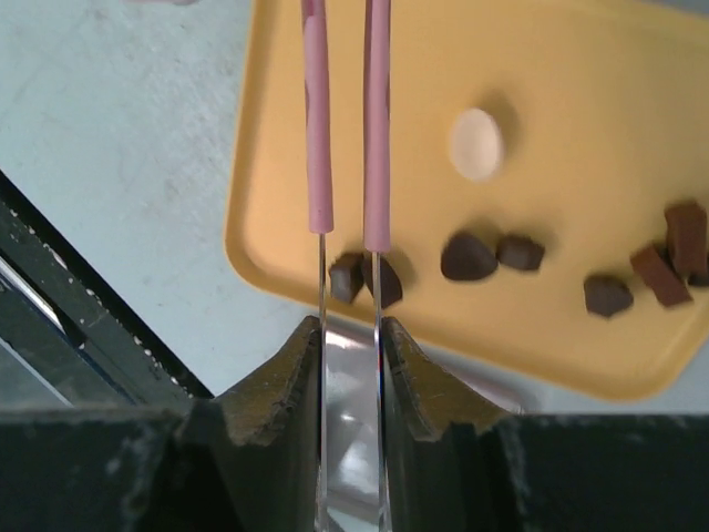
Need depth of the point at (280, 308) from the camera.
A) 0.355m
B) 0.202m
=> A)
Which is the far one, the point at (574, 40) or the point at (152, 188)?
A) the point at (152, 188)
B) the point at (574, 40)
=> A)
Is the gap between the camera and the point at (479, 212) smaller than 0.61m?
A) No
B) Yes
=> B)
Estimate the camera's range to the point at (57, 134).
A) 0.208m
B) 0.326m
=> B)
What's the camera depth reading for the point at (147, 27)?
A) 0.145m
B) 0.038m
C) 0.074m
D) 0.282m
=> D)
